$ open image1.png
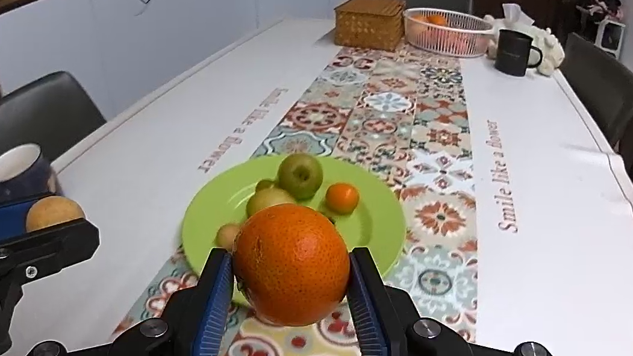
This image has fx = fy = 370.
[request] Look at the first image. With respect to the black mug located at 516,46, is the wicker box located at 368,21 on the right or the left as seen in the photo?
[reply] left
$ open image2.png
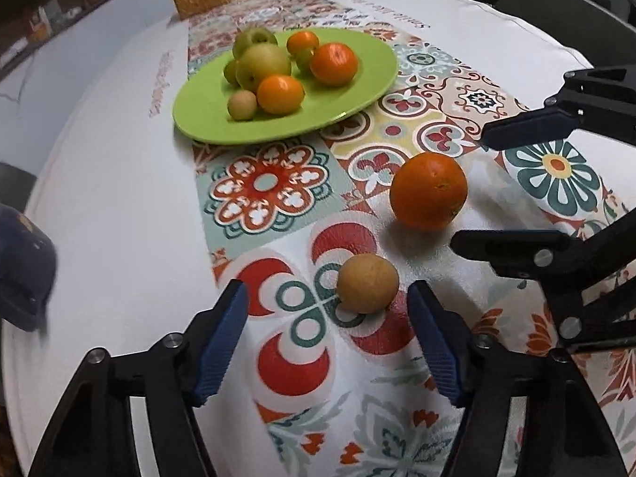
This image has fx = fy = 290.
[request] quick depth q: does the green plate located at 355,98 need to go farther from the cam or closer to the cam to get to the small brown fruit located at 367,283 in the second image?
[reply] closer
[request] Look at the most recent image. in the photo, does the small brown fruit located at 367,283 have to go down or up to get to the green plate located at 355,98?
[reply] up
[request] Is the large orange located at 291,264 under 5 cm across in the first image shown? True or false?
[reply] True.
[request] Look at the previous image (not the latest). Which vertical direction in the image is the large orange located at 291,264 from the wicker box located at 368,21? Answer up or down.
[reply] down
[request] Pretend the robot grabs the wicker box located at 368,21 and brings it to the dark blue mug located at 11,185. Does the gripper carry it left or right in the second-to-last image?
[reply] left
